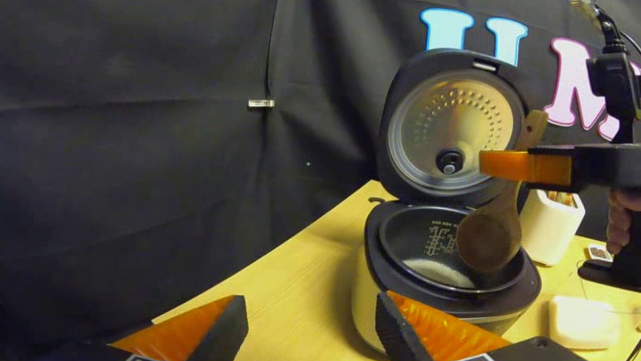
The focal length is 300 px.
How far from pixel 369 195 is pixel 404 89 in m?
0.521

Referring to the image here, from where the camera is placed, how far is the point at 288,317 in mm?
372

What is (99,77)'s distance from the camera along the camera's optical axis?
1.542ft

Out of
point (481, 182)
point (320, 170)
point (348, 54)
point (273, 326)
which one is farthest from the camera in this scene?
point (320, 170)

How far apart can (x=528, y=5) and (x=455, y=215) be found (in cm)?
79.4

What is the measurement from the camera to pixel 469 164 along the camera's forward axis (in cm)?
40.4

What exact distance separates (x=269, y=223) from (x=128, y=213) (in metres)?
0.529

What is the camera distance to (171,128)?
680 mm

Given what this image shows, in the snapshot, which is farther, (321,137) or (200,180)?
(321,137)

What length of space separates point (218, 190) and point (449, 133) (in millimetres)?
707

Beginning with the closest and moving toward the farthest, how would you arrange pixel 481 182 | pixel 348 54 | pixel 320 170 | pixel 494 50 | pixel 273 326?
pixel 273 326 < pixel 481 182 < pixel 494 50 < pixel 348 54 < pixel 320 170

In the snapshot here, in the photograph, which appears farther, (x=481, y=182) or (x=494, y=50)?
(x=494, y=50)

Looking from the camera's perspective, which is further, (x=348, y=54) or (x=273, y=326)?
(x=348, y=54)

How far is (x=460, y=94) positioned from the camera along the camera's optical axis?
1.118 ft

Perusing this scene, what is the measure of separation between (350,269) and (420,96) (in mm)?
344

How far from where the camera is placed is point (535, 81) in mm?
639

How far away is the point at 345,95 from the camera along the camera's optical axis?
92.1 centimetres

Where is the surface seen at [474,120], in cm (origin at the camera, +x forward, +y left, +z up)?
(36.3, -21.8, 9.3)

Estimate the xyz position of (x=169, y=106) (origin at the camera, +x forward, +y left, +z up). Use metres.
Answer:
(0.657, 0.387, 0.211)

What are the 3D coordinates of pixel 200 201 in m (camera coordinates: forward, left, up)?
(0.822, 0.360, -0.073)

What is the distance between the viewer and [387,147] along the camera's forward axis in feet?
1.304

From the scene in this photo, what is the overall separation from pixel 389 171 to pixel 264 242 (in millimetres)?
777

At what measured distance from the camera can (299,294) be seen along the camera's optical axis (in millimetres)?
421
